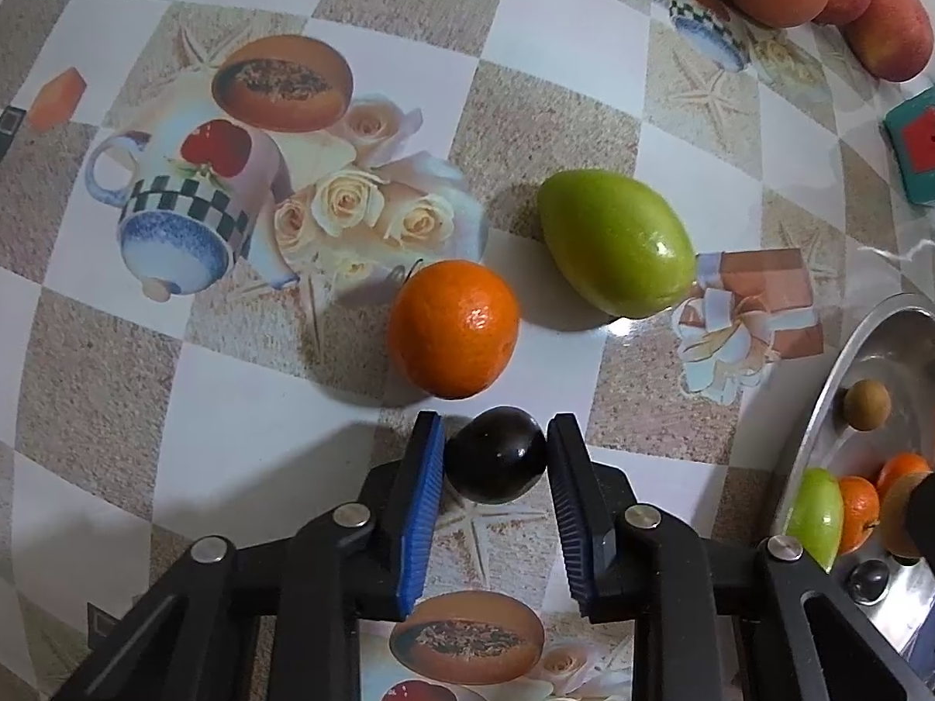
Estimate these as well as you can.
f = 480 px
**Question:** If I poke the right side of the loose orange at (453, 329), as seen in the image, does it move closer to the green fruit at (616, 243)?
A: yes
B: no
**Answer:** B

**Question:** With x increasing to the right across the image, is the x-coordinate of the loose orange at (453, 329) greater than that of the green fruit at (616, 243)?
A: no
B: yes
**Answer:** A

